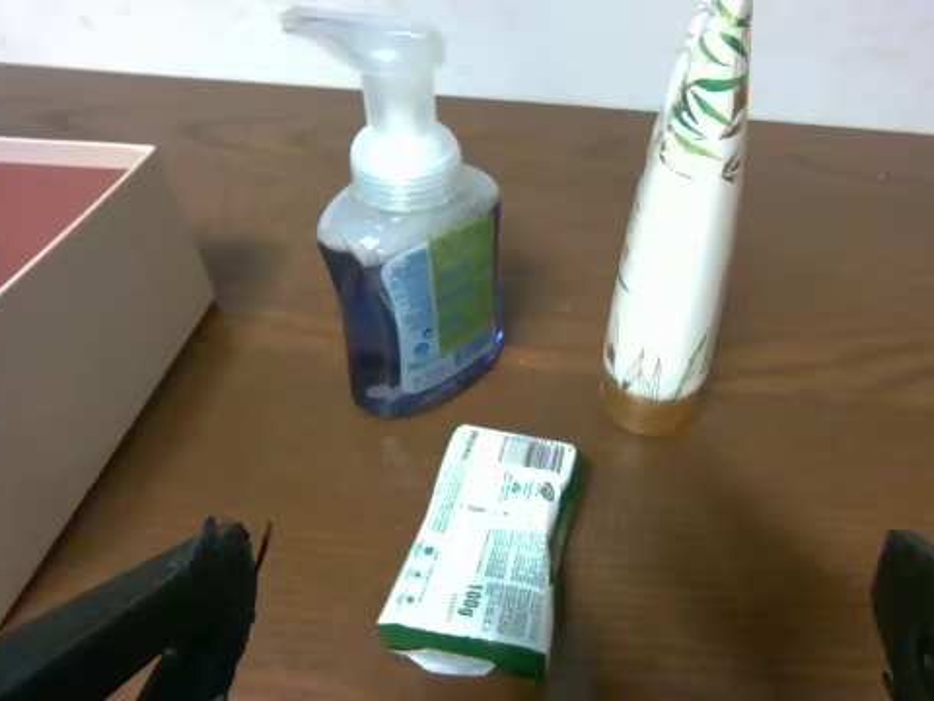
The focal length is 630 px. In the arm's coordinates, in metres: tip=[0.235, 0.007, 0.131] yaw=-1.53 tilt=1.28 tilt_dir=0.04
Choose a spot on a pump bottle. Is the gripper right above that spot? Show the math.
Pump bottle: at (407, 256)
Where the gripper would land: below the picture
Gap right in the picture ≈ -0.060 m
Gap up in the picture ≈ 0.158 m
Picture right, in the arm's axes = (cos(yaw), sin(yaw)) = (cos(-1.53), sin(-1.53)) = (0.041, -0.999)
Picture up, in the arm's axes = (-sin(yaw), cos(yaw)) = (0.999, 0.041)
Move = gap right × picture right + gap up × picture up = -0.060 × (0.041, -0.999) + 0.158 × (0.999, 0.041) = (0.155, 0.066) m
Goal = tip + move = (0.235, 0.007) + (0.155, 0.066) = (0.390, 0.073) m
Length of the move = √(0.155² + 0.066²) = 0.168 m
Lined up (within 0.02 m)? 0.168 ≥ 0.02, so no
